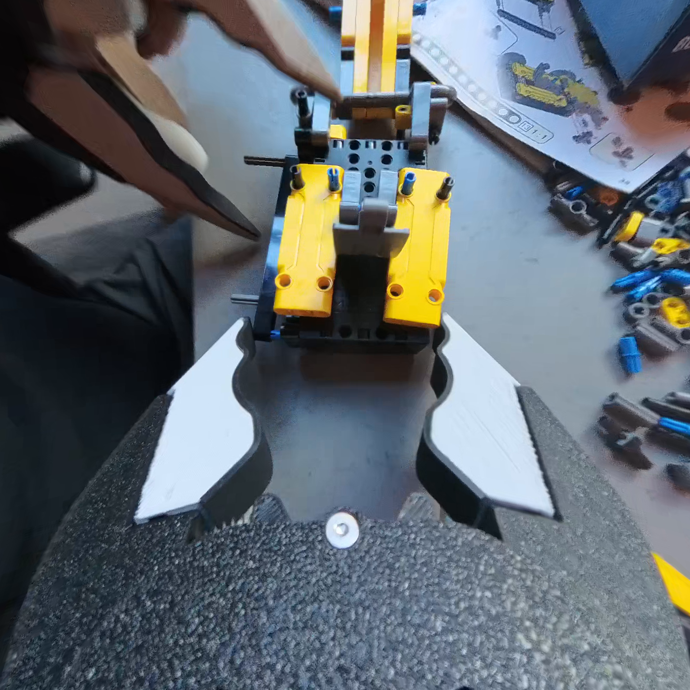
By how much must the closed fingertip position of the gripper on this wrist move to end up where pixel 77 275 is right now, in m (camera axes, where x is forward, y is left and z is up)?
(0.299, 0.417, 0.094)

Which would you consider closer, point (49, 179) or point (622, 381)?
point (622, 381)

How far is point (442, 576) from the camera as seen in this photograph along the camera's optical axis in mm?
46

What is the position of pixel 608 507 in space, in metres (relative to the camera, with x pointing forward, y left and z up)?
(0.059, -0.054, -0.033)

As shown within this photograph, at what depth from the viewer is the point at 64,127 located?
126 millimetres

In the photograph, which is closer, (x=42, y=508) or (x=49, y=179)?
(x=42, y=508)

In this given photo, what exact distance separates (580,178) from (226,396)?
19.6 centimetres

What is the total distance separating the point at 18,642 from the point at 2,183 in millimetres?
374

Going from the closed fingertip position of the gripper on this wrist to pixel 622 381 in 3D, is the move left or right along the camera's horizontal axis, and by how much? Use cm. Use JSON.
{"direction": "right", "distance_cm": 12.5}

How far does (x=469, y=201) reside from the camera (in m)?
0.161

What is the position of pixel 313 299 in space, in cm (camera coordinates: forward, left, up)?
(11.6, 1.3, 1.8)

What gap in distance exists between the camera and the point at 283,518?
0.204 feet

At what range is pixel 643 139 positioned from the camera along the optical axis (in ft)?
0.483

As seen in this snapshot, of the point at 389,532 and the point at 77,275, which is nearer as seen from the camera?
the point at 389,532

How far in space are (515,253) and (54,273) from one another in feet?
1.557

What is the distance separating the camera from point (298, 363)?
0.158 metres

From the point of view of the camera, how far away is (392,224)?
109 mm

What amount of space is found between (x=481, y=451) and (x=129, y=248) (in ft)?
4.427

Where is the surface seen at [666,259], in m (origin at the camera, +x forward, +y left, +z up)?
(0.130, -0.145, 0.039)

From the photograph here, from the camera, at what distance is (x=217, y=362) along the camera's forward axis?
10.0 cm

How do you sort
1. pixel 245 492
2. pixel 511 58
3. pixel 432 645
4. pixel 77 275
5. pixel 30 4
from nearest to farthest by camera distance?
pixel 432 645 → pixel 245 492 → pixel 30 4 → pixel 511 58 → pixel 77 275

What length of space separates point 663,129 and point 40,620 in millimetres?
278

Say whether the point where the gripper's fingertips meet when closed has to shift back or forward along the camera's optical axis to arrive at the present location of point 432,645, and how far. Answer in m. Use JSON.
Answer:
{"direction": "back", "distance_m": 0.113}

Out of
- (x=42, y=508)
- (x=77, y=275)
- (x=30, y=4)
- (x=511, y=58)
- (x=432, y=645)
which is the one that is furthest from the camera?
(x=77, y=275)

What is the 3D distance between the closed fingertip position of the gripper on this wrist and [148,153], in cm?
11.7

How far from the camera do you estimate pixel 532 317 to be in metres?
0.143

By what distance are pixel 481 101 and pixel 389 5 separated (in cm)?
6.9
